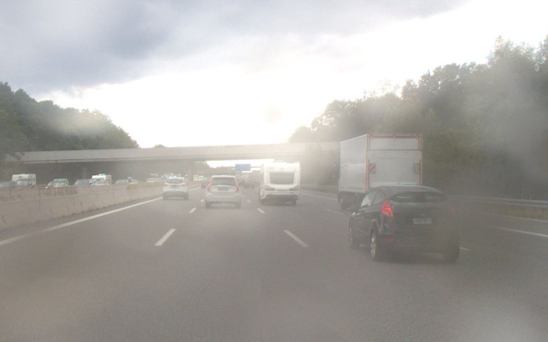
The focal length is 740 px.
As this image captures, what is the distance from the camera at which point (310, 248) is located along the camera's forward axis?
1759 centimetres

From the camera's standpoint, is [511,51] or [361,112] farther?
[511,51]

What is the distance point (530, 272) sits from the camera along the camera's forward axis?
44.2 feet

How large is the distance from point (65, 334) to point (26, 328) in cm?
53

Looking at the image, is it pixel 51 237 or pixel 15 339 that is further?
pixel 51 237

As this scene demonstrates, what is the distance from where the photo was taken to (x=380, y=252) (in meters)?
13.2

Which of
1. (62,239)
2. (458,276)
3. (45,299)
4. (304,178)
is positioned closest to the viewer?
(45,299)

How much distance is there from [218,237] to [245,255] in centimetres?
476

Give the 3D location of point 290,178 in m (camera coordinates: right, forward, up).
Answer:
(0.95, 44.79, -0.42)

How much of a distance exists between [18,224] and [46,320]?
15139mm

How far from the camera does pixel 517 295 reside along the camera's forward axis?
10.8 m

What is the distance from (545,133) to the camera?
1547 inches

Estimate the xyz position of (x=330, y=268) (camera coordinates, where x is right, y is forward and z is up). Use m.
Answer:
(1.01, 13.43, -1.68)

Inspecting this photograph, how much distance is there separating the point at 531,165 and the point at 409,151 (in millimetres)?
8804

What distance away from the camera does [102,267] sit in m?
13.4

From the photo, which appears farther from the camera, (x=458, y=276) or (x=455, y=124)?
(x=455, y=124)

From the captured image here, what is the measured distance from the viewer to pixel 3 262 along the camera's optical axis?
44.6 feet

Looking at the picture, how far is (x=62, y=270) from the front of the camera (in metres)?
12.6

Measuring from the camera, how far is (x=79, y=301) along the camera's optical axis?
31.2ft

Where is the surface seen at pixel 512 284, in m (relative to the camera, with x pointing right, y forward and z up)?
(3.70, 11.68, -1.68)

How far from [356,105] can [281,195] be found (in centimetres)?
1298

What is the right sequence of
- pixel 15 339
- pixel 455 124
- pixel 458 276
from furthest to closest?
pixel 455 124 → pixel 458 276 → pixel 15 339

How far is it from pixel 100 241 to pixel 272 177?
2626cm
